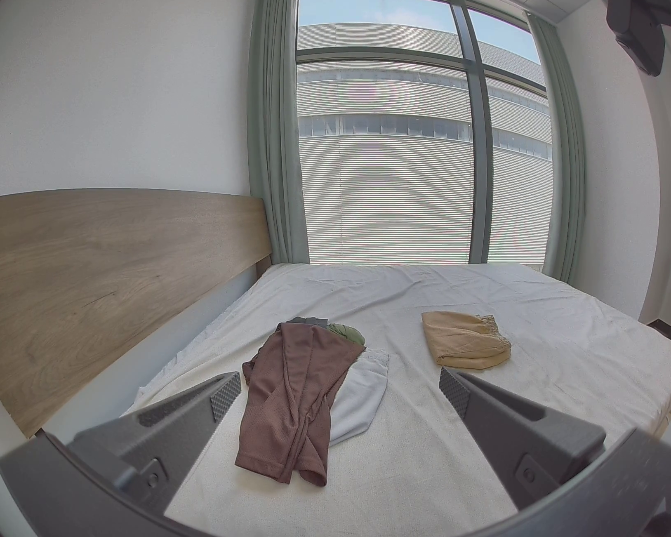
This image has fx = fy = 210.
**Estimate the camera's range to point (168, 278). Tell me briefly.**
55cm or so.

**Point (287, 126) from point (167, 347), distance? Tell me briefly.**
Straight line: 136cm.

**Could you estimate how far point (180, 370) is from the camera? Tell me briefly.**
Around 44cm.

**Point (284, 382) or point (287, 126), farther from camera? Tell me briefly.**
point (287, 126)

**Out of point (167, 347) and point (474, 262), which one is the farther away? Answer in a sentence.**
That would be point (474, 262).

